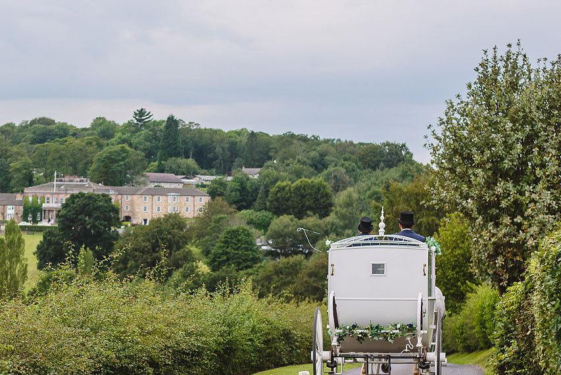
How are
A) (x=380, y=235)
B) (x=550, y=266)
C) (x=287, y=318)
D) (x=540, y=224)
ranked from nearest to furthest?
(x=550, y=266), (x=380, y=235), (x=540, y=224), (x=287, y=318)

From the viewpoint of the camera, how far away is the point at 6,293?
55.1 feet

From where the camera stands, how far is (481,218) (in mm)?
21384

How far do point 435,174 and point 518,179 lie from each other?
2.50m

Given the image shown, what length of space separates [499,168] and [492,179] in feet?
1.13

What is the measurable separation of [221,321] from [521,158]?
9.39 m

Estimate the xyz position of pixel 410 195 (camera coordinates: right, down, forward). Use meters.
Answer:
(10.04, 0.67, 59.69)

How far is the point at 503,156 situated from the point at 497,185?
2.64 feet

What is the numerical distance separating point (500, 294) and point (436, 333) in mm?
9811

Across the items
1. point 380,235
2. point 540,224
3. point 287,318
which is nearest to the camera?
point 380,235

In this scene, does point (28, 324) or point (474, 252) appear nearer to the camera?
point (28, 324)

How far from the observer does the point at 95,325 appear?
14868 millimetres

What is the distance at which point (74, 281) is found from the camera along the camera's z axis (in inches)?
674

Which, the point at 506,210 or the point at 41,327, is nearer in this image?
the point at 41,327

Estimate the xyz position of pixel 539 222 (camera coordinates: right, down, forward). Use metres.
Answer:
(6.53, 0.90, 19.60)

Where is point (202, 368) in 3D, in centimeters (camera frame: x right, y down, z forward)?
(-207, 482, 1991)

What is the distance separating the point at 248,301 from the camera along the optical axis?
24530 millimetres

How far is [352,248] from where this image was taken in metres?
13.7

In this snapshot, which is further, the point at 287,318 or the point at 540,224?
the point at 287,318

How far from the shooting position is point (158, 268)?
2380 centimetres

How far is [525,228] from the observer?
1921cm

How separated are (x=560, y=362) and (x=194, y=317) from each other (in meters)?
13.2

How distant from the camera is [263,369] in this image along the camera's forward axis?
27.0m
